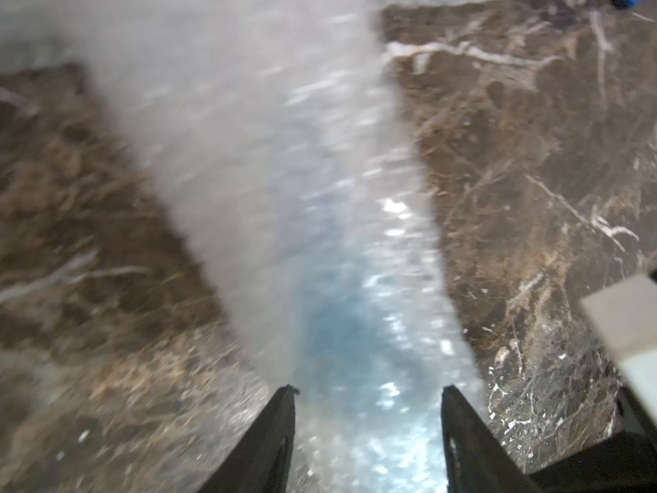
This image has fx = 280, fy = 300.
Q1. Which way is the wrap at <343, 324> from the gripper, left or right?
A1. left

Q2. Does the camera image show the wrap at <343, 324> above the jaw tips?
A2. yes

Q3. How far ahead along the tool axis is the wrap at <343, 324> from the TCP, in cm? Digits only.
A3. 5.5

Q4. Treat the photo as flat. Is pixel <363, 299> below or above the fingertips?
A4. above

